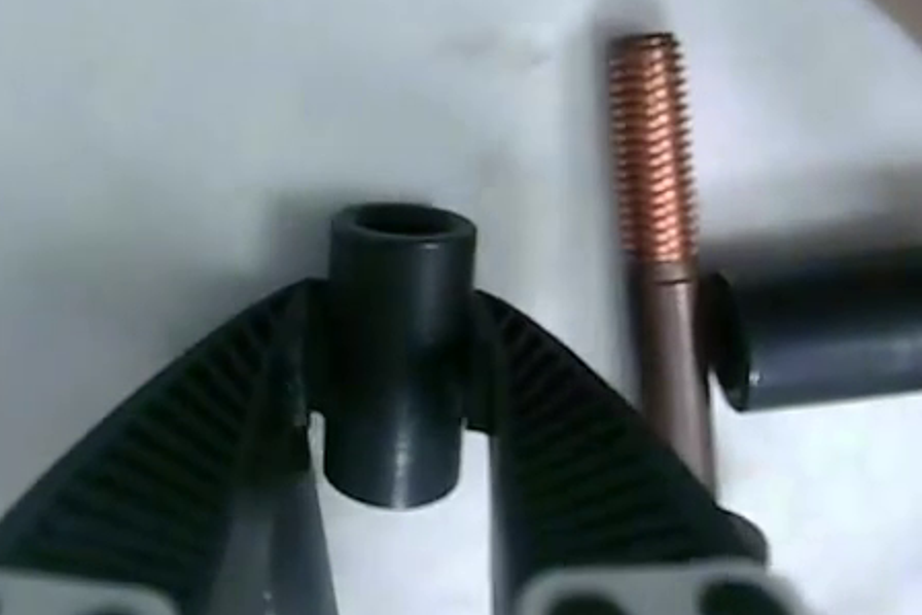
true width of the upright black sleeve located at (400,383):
0.018 meters.
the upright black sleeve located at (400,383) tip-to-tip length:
0.039 meters.
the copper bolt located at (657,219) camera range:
0.111 meters.
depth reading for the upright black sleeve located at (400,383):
0.114 meters.
